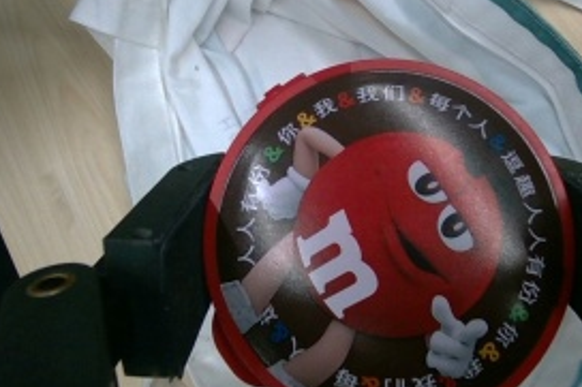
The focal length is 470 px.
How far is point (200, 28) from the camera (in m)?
0.289
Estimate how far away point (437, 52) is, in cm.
25.1
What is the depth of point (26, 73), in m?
0.302
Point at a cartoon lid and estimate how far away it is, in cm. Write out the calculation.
Pixel: (388, 234)
Opposite edges: (206, 234), (570, 234)
Span in the image = 570 − 206 = 364 px
Real span ≈ 6.2 cm
Depth = focal length × real span ÷ span in the image = 470 × 6.2 ÷ 364 = 8.0 cm
